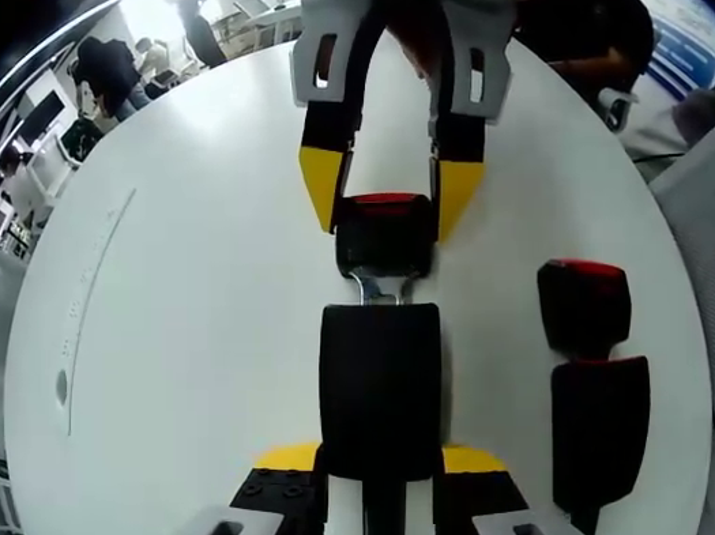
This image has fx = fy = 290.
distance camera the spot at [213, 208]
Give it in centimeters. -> Approximately 22 cm.
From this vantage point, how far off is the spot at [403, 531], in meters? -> Approximately 0.09 m.
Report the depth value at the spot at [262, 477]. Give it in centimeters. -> 7 cm.
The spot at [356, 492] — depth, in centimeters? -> The camera is 11 cm from the spot at [356, 492].
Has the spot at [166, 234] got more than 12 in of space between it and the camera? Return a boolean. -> false
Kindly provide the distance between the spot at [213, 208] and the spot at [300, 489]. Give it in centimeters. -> Estimated: 22 cm.
